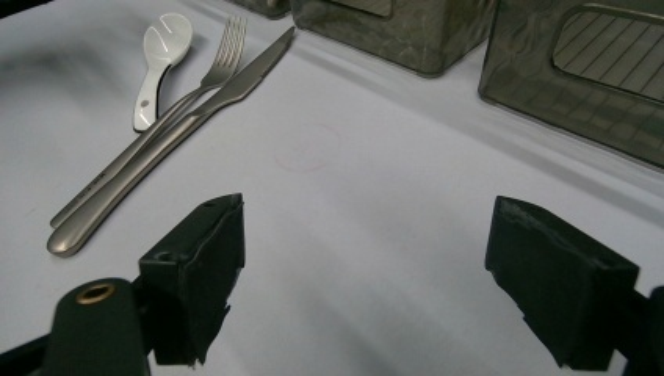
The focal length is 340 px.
(1) Check which of the spot at (390, 97) and the spot at (154, 79) is farther from the camera.
Options: the spot at (154, 79) | the spot at (390, 97)
Solution: the spot at (154, 79)
(2) From the camera, how far is the spot at (575, 65)?
Options: 208mm | 115mm
Solution: 208mm
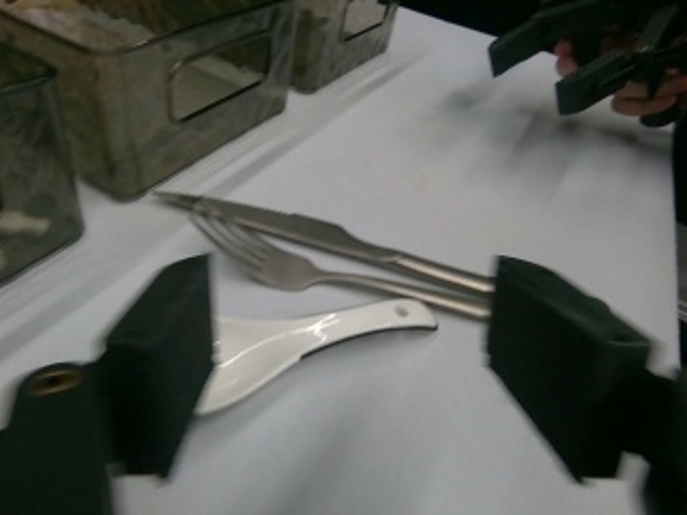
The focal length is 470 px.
(3) Check which of the spot at (230, 101) and the spot at (89, 286) is farther from the camera.
Options: the spot at (230, 101) | the spot at (89, 286)
Solution: the spot at (230, 101)
(4) From the camera, how far is the spot at (563, 69)?
Options: 556mm | 355mm | 872mm
Solution: 355mm
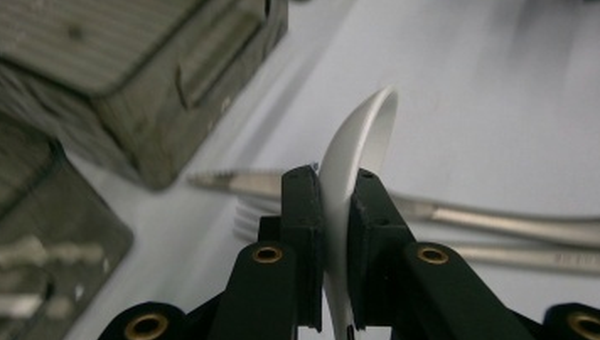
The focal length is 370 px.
(5) Check which of the spot at (334, 106) and the spot at (133, 96) is farther from the camera.
Options: the spot at (133, 96) | the spot at (334, 106)
Solution: the spot at (334, 106)
(6) From the camera, how far is the spot at (91, 167)?
Options: 195mm | 31mm | 106mm | 58mm
Solution: 195mm
